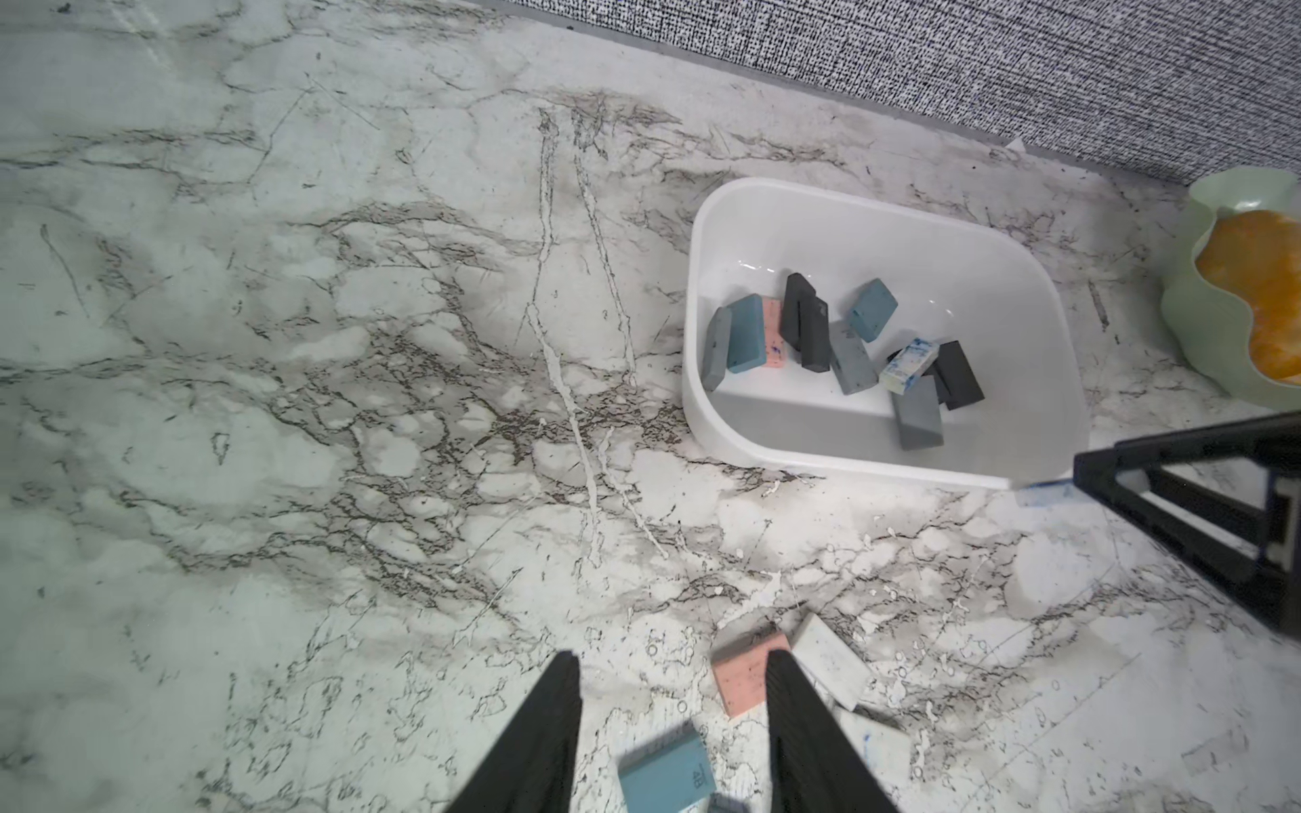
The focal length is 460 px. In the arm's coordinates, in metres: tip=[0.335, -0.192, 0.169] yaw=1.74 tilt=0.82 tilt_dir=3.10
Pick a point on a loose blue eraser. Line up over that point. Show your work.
Loose blue eraser: at (666, 770)
Where the gripper would land: (599, 615)
Gap right in the picture: about 0.034 m
Gap up in the picture: about -0.066 m
Picture right, in the arm's axes = (cos(yaw), sin(yaw)) = (cos(1.74), sin(1.74)) = (-0.168, 0.986)
Picture up, in the arm's axes = (-sin(yaw), cos(yaw)) = (-0.986, -0.168)
Move = gap right * picture right + gap up * picture up = 0.034 * (-0.168, 0.986) + (-0.066) * (-0.986, -0.168) = (0.059, 0.045) m
Target = tip + move = (0.335, -0.192) + (0.059, 0.045) = (0.394, -0.147) m
Length of the move = sqrt(0.059^2 + 0.045^2) = 0.074 m
Lined up to begin with (within 0.02 m)? 0.074 >= 0.02, so no
